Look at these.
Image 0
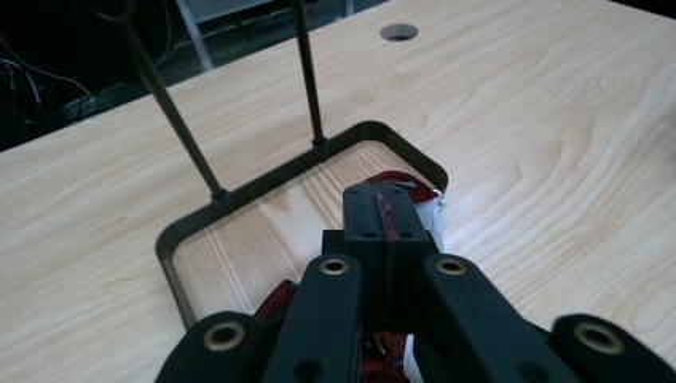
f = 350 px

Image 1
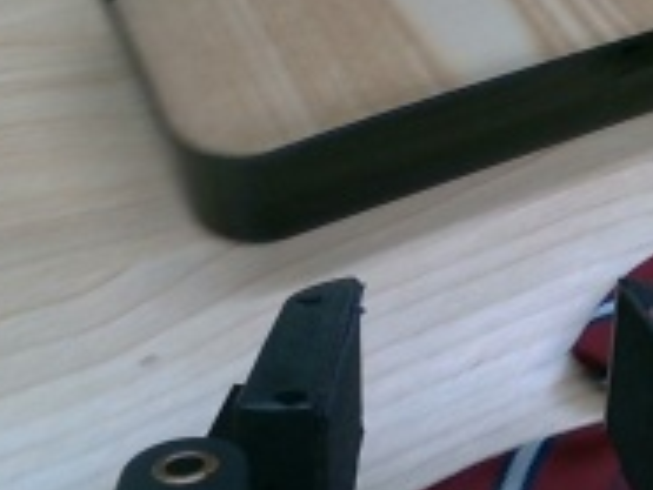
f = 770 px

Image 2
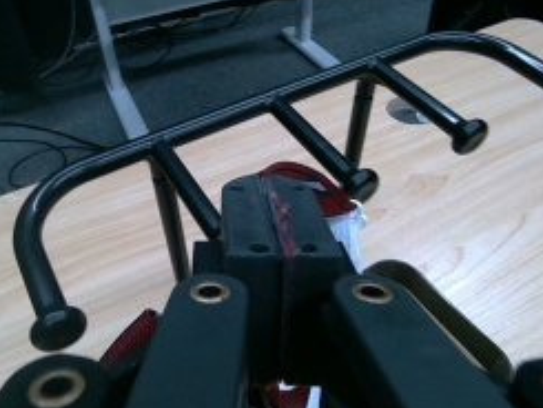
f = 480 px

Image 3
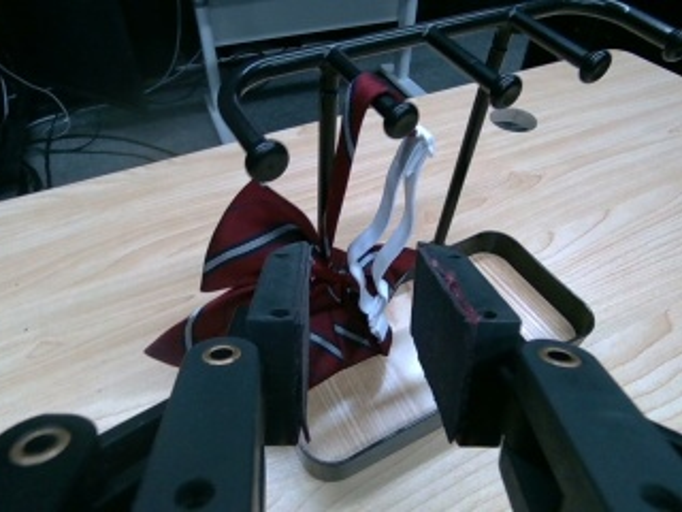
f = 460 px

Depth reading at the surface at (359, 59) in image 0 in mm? 415
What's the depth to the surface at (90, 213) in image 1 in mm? 192
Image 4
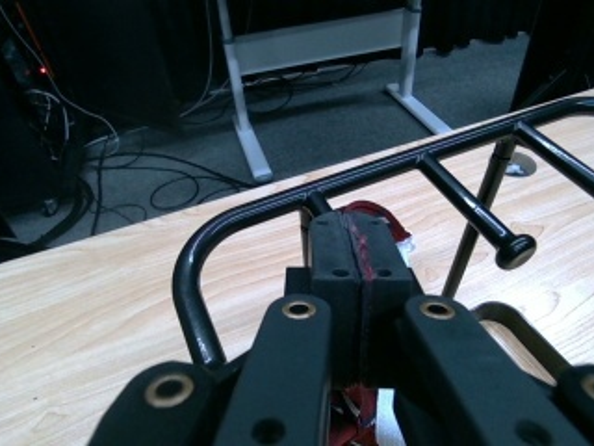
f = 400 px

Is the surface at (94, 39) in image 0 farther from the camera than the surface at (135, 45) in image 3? Nope.
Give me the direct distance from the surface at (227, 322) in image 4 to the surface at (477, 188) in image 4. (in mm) 281
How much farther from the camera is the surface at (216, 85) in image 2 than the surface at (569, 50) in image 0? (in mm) 1257
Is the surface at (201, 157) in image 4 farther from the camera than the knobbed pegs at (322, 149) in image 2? Yep.
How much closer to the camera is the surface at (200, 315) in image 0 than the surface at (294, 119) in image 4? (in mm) 1491
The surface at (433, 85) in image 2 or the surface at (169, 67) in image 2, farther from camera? surface at (169, 67) in image 2
